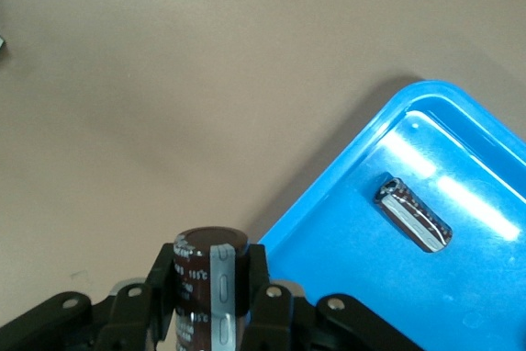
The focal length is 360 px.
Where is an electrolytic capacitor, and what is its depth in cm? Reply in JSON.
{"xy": [430, 233], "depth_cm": 28.3}
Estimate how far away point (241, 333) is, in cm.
13.0
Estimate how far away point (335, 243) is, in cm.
32.3
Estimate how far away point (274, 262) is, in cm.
33.2
